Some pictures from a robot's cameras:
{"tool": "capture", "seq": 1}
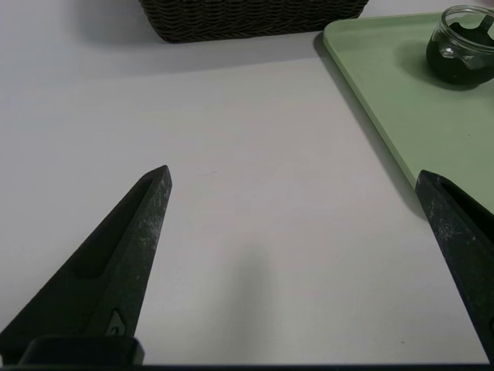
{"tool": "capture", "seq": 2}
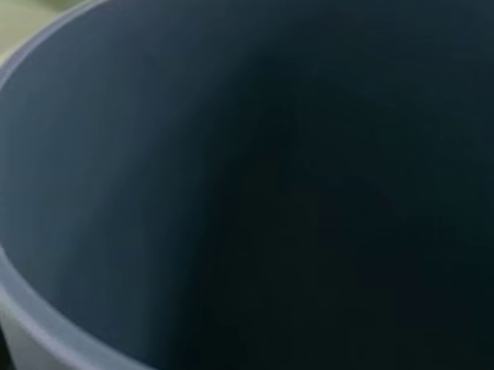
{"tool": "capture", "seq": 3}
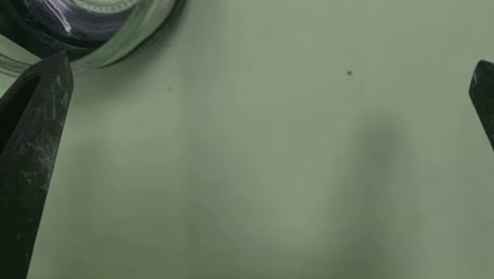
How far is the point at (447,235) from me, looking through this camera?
About 192 mm.
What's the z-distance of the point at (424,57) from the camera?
About 180 mm.
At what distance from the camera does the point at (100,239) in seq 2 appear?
About 104 mm.
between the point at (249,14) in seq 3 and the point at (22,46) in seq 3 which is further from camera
The point at (249,14) in seq 3.
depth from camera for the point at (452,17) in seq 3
About 176 mm.
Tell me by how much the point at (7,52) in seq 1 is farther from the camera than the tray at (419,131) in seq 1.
About 60 mm.
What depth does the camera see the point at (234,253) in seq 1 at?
About 224 mm.
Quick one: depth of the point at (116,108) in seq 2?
About 98 mm.
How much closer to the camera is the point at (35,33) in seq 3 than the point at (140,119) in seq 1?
126 mm.
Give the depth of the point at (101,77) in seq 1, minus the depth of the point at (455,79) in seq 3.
148 mm.
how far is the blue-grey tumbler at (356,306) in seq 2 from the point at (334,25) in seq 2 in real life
About 46 mm.
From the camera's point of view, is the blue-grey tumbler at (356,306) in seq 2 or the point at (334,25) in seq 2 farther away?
The blue-grey tumbler at (356,306) in seq 2.
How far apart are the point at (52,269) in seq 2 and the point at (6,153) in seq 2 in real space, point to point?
About 19 mm.
